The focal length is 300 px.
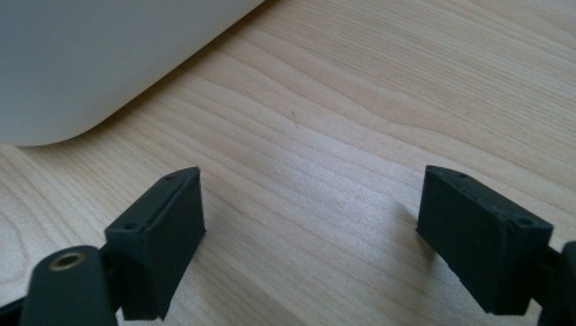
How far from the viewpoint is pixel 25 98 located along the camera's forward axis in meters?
0.10

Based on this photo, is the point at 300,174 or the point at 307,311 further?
the point at 300,174

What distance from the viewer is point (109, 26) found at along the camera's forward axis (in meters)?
0.10

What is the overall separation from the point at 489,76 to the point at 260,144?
0.12 metres

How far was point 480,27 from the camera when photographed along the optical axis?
159 mm

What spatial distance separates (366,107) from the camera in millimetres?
131

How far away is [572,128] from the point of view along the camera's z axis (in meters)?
0.13

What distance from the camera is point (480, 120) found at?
12.9cm

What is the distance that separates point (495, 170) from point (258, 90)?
0.10m

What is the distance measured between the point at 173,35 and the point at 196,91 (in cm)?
2.5

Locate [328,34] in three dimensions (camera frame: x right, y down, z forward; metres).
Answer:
(0.021, -0.067, 0.155)

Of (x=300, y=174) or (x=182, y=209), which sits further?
(x=300, y=174)

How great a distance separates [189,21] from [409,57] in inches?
4.14

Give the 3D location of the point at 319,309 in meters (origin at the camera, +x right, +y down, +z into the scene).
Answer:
(0.010, 0.046, 0.093)

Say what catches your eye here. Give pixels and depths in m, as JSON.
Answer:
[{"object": "bin", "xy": [102, 61], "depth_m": 0.104}]

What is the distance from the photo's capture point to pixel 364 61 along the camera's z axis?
0.14 meters

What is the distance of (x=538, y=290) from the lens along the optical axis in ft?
0.20

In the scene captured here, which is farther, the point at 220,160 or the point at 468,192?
the point at 220,160
